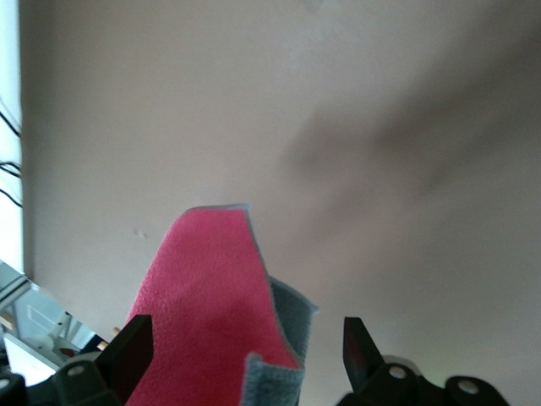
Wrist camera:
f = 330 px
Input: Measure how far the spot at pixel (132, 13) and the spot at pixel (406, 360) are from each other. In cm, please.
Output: 60.7 centimeters
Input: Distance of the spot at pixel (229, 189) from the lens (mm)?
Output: 454 millimeters
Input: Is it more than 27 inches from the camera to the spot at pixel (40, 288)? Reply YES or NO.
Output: YES
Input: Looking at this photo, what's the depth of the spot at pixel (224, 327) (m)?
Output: 0.179 meters
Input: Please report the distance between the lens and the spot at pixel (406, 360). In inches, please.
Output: 20.1 inches
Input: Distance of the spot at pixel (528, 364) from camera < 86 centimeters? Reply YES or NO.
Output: YES
